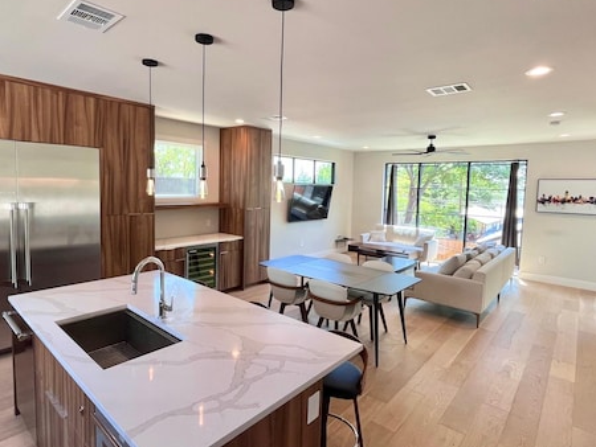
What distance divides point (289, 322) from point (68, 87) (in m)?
3.19

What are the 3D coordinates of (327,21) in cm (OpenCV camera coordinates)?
(17, -115, 199)

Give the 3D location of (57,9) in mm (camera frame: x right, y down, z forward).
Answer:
(-1333, -1186, 1888)

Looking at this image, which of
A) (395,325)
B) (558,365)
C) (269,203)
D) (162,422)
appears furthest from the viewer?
(269,203)

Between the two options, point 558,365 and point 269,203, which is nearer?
point 558,365

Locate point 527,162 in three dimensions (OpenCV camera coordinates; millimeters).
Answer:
(4311, -1171, 6814)

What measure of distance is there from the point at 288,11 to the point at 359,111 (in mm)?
2597

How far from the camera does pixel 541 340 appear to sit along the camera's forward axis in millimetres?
4182

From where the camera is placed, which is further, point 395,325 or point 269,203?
point 269,203

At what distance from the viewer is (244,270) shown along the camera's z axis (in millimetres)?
5663

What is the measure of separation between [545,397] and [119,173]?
452 centimetres

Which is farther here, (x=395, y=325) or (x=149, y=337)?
(x=395, y=325)

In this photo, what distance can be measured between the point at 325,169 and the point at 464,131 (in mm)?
3183

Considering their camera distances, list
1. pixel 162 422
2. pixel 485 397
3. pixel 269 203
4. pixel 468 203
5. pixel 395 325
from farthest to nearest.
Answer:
1. pixel 468 203
2. pixel 269 203
3. pixel 395 325
4. pixel 485 397
5. pixel 162 422

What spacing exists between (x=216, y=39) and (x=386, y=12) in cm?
107

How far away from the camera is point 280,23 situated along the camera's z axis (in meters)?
2.02

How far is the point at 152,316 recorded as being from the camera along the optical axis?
204cm

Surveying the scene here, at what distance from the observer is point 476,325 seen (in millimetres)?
4516

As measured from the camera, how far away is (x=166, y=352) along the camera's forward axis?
5.36 ft

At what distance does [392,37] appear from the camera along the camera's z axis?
2205mm

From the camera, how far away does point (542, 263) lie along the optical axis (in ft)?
22.3

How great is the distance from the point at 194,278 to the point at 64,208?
2009mm

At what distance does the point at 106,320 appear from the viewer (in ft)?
7.11
